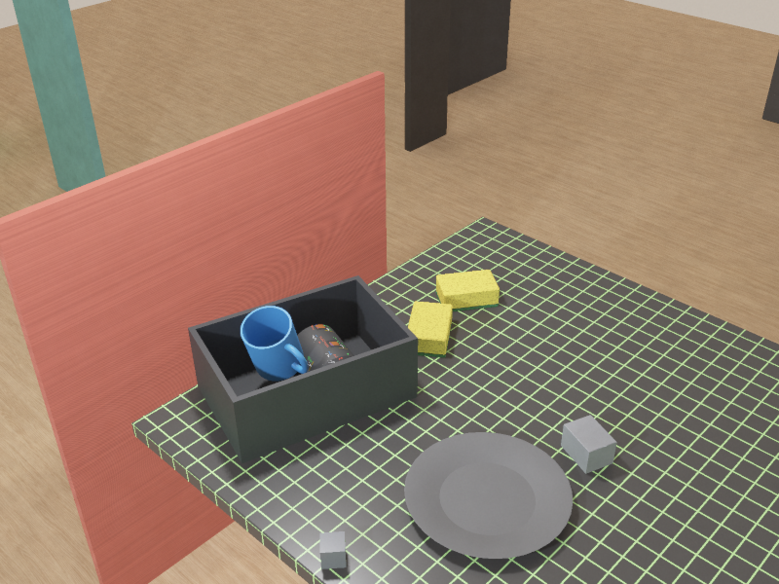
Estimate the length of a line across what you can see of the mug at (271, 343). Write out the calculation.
Actual size: about 7.7 cm
Endpoints: (248, 352), (296, 335)
Apparent size = sqrt((296 - 248)^2 + (352 - 335)^2) = 51 px
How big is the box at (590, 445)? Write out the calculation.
Actual size: about 8.0 cm
Endpoints: (569, 422), (607, 464)
Apparent size = sqrt((607 - 569)^2 + (464 - 422)^2) = 57 px
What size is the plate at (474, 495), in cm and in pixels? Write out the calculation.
Actual size: about 23.1 cm
Endpoints: (405, 495), (572, 495)
Apparent size = 572 - 405 = 167 px
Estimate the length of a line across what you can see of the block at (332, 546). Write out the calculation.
Actual size: about 4.4 cm
Endpoints: (332, 533), (333, 568)
Apparent size = sqrt((333 - 332)^2 + (568 - 533)^2) = 35 px
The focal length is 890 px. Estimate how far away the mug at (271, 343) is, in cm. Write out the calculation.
Distance from the camera = focal length * actual size / apparent size = 890 * 7.7 / 51 = 134.4 cm
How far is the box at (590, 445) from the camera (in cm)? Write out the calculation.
Distance from the camera = focal length * actual size / apparent size = 890 * 8.0 / 57 = 124.9 cm
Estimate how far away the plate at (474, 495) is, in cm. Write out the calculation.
Distance from the camera = focal length * actual size / apparent size = 890 * 23.1 / 167 = 123.1 cm
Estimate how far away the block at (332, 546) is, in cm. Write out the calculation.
Distance from the camera = focal length * actual size / apparent size = 890 * 4.4 / 35 = 111.9 cm
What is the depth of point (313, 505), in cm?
124.6
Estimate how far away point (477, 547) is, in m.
1.17
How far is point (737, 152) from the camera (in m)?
3.84
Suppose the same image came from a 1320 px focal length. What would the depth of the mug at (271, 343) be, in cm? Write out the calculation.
Distance from the camera = focal length * actual size / apparent size = 1320 * 7.7 / 51 = 199.3 cm
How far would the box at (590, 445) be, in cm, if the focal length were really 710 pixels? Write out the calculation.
Distance from the camera = focal length * actual size / apparent size = 710 * 8.0 / 57 = 99.6 cm
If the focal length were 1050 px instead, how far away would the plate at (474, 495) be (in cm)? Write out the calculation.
Distance from the camera = focal length * actual size / apparent size = 1050 * 23.1 / 167 = 145.2 cm
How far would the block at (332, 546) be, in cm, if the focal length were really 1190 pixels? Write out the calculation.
Distance from the camera = focal length * actual size / apparent size = 1190 * 4.4 / 35 = 149.6 cm
